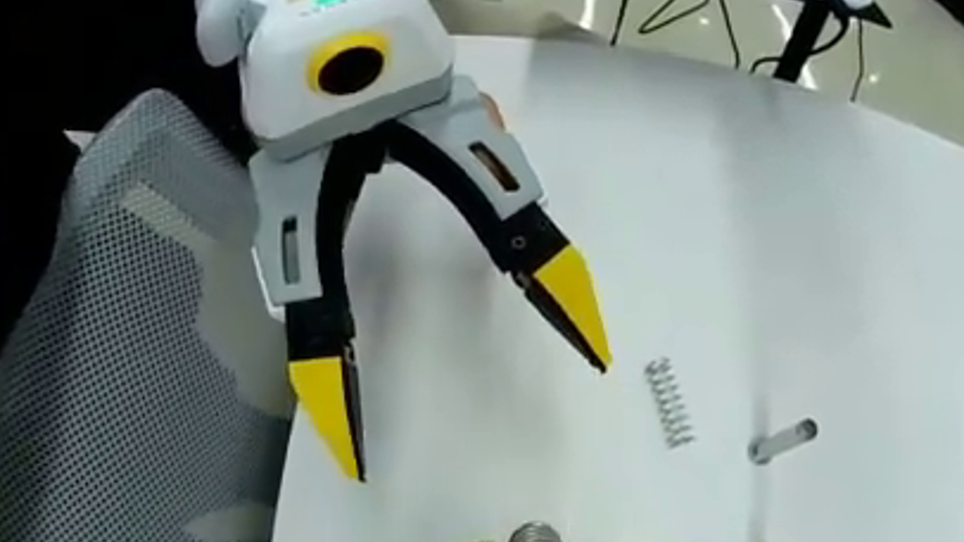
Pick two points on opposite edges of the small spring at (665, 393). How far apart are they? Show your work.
Real span ~ 5.4 cm
Opposite edges: (654, 359), (683, 445)
Span in pixels = sqrt((683 - 654)**2 + (445 - 359)**2) = 91 px
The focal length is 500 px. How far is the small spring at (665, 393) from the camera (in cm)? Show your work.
Distance = focal length * real span / span in pixels = 500 * 5.4 / 91 = 29.7 cm
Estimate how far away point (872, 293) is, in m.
0.324
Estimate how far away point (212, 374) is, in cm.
24.8
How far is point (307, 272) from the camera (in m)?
0.173
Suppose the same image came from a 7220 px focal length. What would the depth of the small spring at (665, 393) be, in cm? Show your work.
Distance = focal length * real span / span in pixels = 7220 * 5.4 / 91 = 428.4 cm
